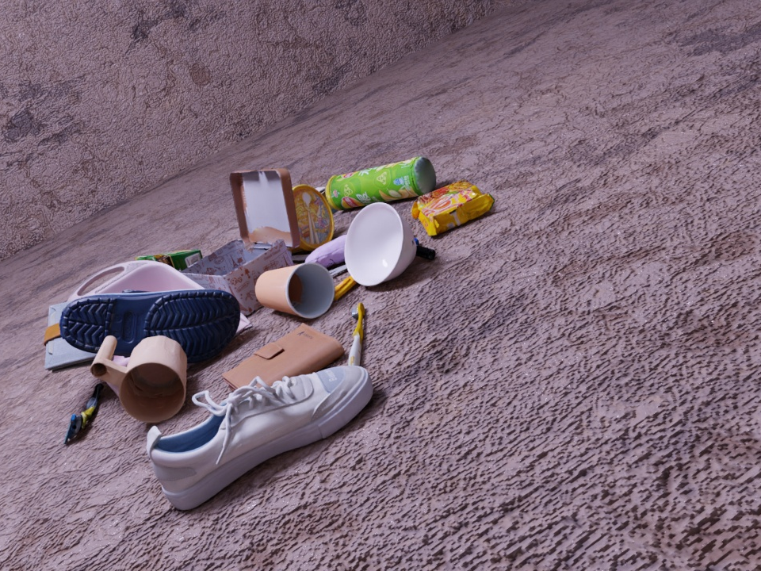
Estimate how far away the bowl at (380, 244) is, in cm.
103.5
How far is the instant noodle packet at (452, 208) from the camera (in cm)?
114.0
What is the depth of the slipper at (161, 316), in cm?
105.1
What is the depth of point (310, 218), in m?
1.255
